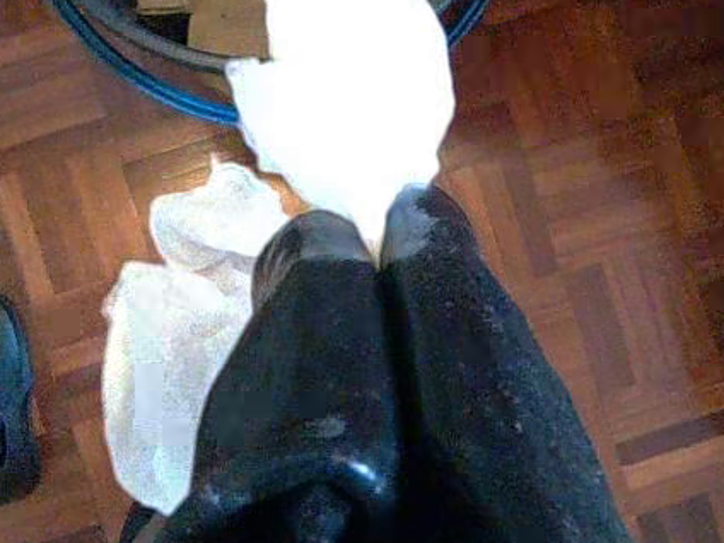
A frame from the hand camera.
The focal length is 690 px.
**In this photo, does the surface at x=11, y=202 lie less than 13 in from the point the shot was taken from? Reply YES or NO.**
NO.

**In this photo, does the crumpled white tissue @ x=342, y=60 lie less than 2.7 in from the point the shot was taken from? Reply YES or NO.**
NO.

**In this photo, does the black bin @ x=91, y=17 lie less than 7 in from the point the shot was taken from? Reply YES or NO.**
NO.

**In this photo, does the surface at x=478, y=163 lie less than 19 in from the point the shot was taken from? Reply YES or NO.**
NO.

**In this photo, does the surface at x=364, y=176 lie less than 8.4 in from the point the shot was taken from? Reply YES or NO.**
YES.

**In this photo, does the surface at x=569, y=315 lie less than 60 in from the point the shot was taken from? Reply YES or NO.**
YES.

